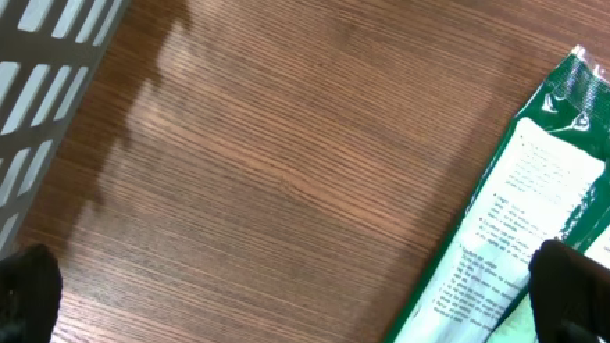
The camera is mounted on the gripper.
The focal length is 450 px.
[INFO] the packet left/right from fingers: 168 millimetres right
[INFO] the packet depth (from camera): 245 millimetres
